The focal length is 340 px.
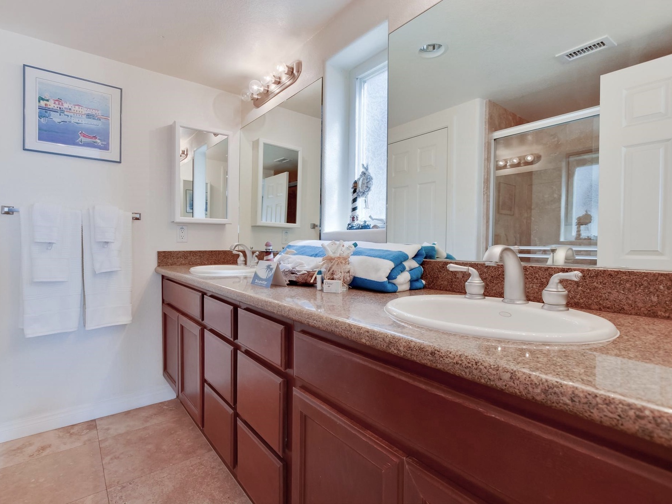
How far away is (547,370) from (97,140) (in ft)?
8.27

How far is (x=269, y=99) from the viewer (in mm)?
2329

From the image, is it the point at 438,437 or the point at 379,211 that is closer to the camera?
the point at 438,437

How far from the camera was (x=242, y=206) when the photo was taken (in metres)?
2.57

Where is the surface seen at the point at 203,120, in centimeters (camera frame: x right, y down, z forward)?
(-97, -96, 248)

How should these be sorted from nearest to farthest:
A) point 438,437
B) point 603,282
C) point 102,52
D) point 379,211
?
1. point 438,437
2. point 603,282
3. point 379,211
4. point 102,52

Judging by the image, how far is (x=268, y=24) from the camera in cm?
180

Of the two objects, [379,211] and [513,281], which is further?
[379,211]

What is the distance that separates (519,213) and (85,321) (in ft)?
7.41

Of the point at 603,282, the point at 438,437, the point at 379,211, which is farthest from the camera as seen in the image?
the point at 379,211

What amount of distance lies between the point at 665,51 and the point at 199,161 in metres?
2.38

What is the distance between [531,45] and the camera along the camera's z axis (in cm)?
101

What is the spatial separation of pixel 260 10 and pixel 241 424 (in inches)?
74.2

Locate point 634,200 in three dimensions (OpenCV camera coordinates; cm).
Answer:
(71, -12, 80)

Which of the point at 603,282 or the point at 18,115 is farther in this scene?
the point at 18,115

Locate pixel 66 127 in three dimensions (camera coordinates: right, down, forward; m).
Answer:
(-1.57, -0.73, 1.98)

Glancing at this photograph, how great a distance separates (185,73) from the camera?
7.52ft

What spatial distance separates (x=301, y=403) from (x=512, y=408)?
0.56 metres

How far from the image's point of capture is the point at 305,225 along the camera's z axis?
1.99 metres

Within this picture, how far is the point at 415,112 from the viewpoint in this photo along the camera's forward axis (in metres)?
1.37

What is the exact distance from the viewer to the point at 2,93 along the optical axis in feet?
5.94

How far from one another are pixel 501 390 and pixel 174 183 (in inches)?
91.9

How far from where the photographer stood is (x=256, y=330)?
1095 millimetres
